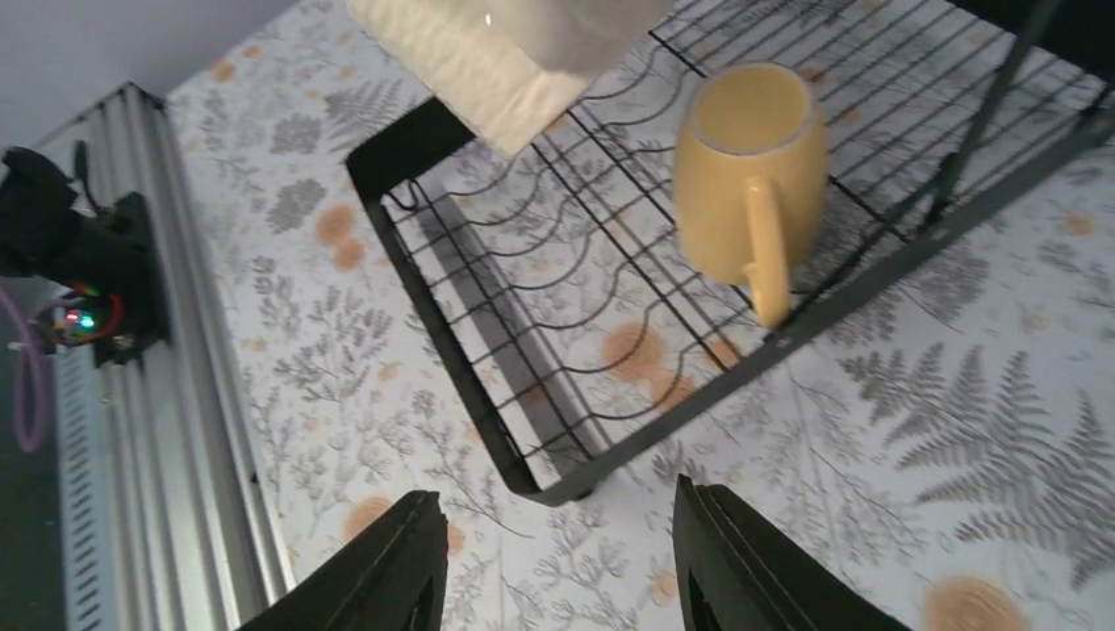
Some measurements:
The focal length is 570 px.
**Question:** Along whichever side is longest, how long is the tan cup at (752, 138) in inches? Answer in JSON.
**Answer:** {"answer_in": 4.5}

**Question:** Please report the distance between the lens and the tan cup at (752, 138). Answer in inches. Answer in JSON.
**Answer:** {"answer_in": 9.7}

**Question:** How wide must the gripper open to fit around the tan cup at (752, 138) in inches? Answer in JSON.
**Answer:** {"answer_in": 2.8}

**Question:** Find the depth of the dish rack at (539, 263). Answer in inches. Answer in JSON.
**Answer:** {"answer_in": 16.1}

